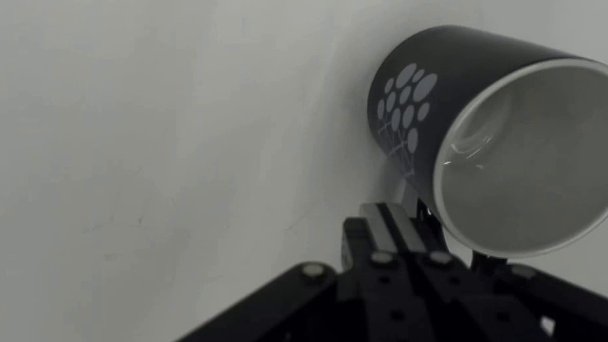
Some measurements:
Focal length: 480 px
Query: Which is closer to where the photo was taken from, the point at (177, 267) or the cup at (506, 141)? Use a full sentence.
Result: Of the point at (177, 267) and the cup at (506, 141), the one in front from the camera's view is the cup at (506, 141).
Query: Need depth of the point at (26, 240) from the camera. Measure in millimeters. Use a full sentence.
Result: The picture puts the point at (26, 240) at a depth of 277 mm.
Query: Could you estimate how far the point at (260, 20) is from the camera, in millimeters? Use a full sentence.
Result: The range from the camera to the point at (260, 20) is 249 mm.
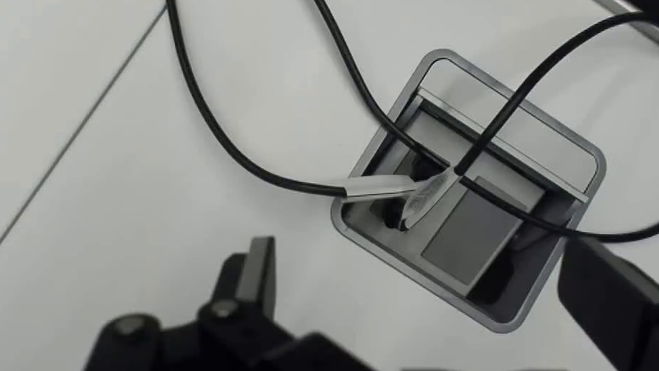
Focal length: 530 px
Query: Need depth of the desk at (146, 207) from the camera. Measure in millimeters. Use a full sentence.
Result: The picture puts the desk at (146, 207) at a depth of 358 mm.
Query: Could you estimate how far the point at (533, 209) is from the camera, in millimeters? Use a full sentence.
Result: The range from the camera to the point at (533, 209) is 393 mm.
